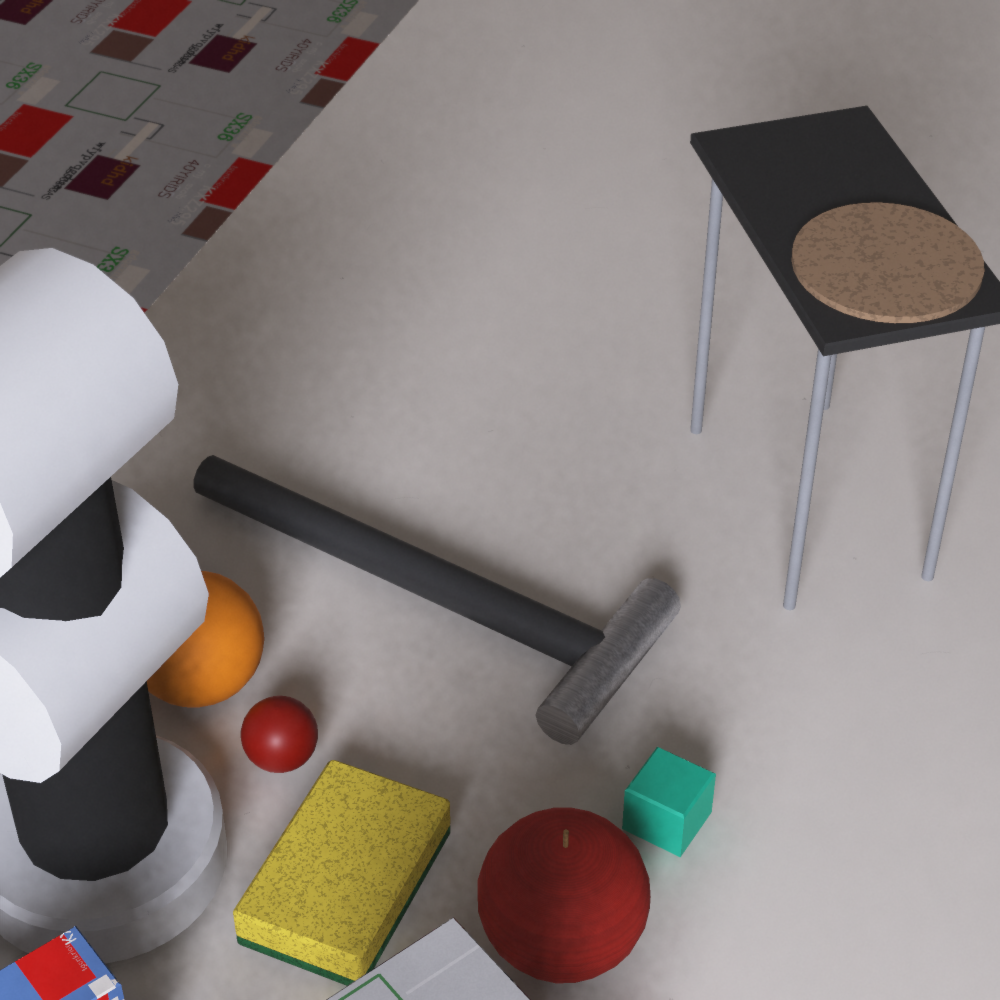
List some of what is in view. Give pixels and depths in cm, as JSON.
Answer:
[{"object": "hammer", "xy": [467, 595], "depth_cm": 114.4}, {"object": "ball", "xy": [279, 734], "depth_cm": 105.4}]

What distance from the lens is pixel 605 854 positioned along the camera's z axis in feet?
3.130

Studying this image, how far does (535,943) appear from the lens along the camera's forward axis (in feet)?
3.099

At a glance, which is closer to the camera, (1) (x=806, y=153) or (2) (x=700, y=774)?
(2) (x=700, y=774)

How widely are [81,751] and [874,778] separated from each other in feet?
1.349

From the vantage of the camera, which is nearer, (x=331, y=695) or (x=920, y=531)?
(x=331, y=695)

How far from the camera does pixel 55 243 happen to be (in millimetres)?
2796

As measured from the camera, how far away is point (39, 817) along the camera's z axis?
960 mm

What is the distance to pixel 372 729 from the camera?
1.103 meters

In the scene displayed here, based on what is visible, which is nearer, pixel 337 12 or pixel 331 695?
pixel 331 695

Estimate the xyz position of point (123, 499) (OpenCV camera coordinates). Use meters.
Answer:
(-0.165, 0.000, 0.911)

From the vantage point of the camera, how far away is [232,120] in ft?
9.891

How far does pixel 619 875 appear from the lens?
95.1 cm

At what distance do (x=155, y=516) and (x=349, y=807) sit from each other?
203 millimetres

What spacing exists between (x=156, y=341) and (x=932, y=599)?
1.717 feet

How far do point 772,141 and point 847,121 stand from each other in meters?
0.048

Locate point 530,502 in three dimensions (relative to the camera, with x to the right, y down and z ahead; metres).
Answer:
(0.018, 0.001, 1.231)

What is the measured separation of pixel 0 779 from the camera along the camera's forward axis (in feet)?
3.389
